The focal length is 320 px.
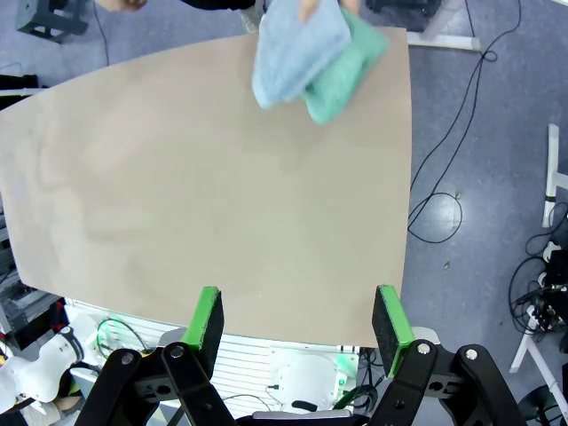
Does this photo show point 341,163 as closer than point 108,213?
Yes

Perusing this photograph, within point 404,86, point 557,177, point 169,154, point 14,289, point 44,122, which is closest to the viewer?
point 404,86

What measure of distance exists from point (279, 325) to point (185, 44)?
1.416 meters

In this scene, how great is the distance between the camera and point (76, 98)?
24.18 inches

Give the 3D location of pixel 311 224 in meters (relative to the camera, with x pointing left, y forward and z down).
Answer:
(-0.046, 0.570, 0.010)

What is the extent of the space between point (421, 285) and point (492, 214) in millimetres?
495

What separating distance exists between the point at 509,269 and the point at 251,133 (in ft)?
4.899

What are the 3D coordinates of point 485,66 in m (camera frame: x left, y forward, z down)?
(-0.905, 1.133, -0.691)

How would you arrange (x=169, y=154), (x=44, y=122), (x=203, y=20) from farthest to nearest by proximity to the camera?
(x=203, y=20)
(x=44, y=122)
(x=169, y=154)

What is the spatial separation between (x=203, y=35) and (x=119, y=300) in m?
1.278

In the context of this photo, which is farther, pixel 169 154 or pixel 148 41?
pixel 148 41

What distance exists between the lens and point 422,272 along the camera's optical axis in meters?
1.456

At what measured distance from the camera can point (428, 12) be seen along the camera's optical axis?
110.6cm

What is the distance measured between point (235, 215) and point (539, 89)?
150.6cm

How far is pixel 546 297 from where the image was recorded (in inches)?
47.49

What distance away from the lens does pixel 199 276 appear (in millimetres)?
654

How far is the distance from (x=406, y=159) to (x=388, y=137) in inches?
1.86

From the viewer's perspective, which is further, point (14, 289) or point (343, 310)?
point (14, 289)

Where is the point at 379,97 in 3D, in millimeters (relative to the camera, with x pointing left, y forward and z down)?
(-155, 488, -201)

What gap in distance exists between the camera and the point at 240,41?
0.511 metres

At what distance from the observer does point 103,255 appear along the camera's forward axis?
2.322 ft

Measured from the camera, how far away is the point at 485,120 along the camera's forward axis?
1.205 meters

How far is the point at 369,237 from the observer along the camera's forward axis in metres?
0.552
